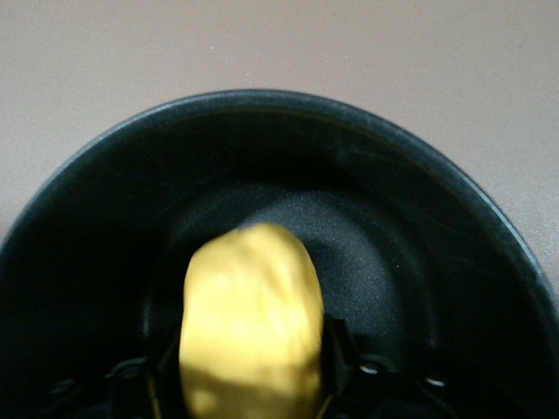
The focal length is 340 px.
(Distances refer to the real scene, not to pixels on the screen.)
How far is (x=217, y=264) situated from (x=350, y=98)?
0.12 meters

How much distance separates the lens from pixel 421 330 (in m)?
0.15

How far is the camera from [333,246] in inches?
6.49

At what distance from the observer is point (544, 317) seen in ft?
0.27

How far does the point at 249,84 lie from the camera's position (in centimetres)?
19.3

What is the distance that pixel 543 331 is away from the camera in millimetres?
82

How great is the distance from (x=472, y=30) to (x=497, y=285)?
14.4 cm

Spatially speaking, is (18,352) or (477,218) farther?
(18,352)

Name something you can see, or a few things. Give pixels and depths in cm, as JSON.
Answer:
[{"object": "potato", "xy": [249, 314], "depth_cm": 11.2}]

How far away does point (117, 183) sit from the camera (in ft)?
0.40

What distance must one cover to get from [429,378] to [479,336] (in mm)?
36

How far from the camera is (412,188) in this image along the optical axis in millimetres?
111

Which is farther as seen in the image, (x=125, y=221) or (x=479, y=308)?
(x=125, y=221)

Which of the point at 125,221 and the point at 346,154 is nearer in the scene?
the point at 346,154

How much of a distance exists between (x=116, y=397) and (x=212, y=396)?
3.2cm

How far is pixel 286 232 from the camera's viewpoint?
13.5cm

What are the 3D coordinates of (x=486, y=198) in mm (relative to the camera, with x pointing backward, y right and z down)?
(-83, 51, -3)

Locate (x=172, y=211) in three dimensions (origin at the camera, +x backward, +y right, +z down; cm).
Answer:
(-16.3, -5.3, 0.0)
